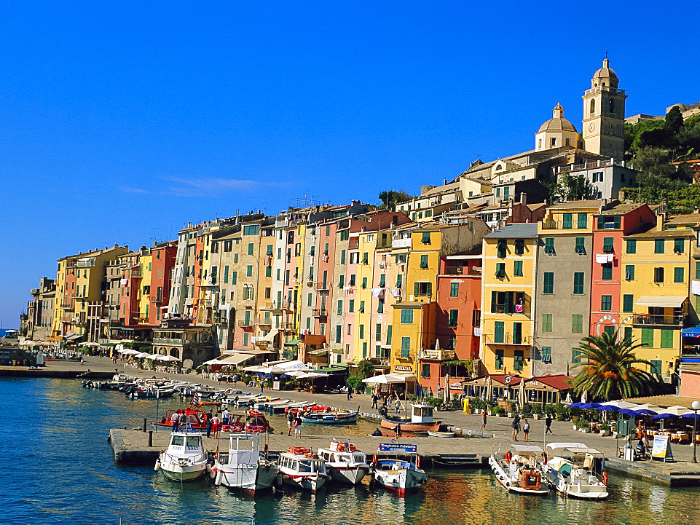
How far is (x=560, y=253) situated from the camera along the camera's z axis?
64458mm

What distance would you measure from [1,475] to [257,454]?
1261 centimetres

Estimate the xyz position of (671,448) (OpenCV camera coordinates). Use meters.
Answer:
(16.36, 9.46, 45.09)

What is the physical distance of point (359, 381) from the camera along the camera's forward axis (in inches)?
2901

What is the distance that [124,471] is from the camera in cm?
3966

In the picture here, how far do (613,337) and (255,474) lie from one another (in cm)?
2894

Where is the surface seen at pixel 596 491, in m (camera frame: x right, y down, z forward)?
(10.16, 9.41, 36.40)

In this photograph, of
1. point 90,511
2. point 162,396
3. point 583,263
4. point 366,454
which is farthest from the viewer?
point 162,396

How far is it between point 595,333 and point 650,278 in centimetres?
539

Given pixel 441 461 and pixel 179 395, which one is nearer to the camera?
pixel 441 461

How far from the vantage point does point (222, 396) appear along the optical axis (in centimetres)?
6920

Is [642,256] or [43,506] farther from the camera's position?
[642,256]

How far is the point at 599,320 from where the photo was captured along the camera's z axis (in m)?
62.3

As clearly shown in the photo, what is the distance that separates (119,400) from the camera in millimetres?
73211

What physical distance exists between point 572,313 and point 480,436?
716 inches

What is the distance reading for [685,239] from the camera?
194 ft

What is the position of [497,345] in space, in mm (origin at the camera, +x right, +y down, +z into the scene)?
(10983, 6199, 65997)

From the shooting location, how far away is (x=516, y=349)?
214ft

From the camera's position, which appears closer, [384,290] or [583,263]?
[583,263]

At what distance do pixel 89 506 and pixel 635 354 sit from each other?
3906cm

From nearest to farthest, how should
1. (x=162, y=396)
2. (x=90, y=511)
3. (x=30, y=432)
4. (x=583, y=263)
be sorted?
1. (x=90, y=511)
2. (x=30, y=432)
3. (x=583, y=263)
4. (x=162, y=396)

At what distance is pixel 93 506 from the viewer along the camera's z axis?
33.7 meters

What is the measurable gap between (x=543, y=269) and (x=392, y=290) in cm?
1592
